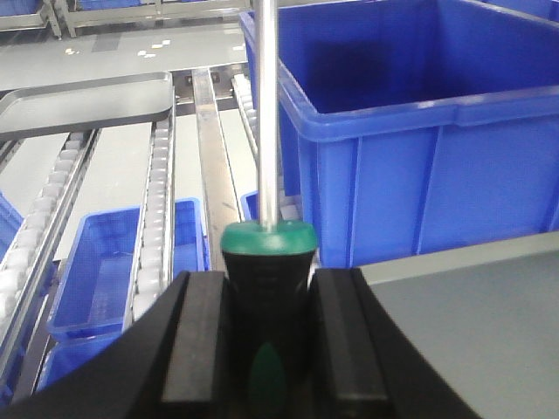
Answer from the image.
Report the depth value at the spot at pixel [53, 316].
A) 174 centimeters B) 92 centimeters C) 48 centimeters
B
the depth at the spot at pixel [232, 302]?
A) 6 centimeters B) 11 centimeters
B
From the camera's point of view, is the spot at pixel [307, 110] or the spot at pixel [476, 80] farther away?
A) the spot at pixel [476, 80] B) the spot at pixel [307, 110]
A
